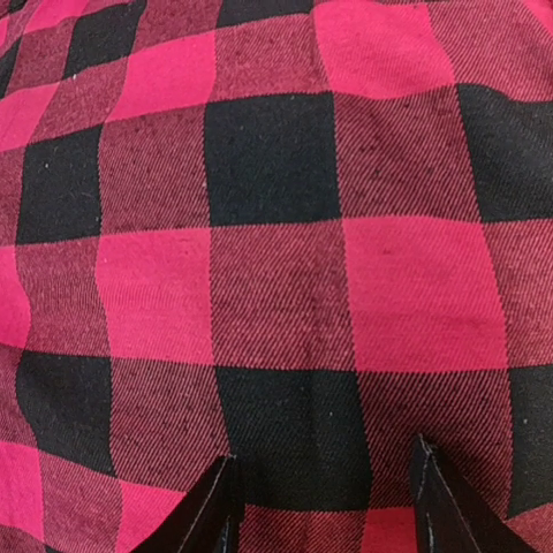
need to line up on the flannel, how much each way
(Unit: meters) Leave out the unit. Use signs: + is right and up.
[-0.01, 0.05]
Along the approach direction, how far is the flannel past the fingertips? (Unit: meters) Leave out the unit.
0.03
